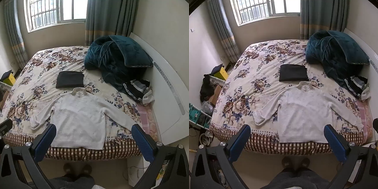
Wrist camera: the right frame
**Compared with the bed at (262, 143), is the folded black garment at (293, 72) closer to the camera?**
no

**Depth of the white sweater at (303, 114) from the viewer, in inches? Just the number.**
27.4

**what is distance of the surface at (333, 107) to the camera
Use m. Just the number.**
0.691

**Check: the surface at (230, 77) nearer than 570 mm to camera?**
no

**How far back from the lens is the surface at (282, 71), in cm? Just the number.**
91.5

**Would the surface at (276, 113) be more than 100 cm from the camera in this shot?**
no

